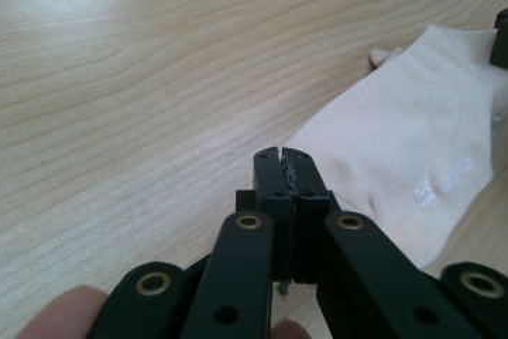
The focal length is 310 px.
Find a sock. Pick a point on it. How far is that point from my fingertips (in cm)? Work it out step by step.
Where the fingertips would meet: pixel (277, 187), depth ≈ 11.2 cm
Sock: pixel (395, 140), depth ≈ 12.6 cm
Ahead = object depth − fingertip depth = 12.6 − 11.2 = 1.4 cm
Right of the fingertips ≈ 5.1 cm
Down from the fingertips ≈ -1.8 cm
Straight-line distance = √(ahead² + right² + down²) = √(1.4² + 5.1² + (-1.8)²) = 5.6 cm
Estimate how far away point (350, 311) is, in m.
0.064
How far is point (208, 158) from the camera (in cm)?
13.5
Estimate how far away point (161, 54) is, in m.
0.152
